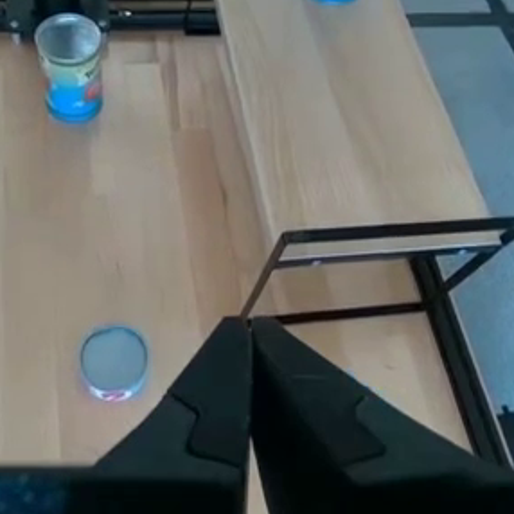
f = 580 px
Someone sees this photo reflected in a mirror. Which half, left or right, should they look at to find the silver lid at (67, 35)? Right
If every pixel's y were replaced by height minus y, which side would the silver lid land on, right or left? Left
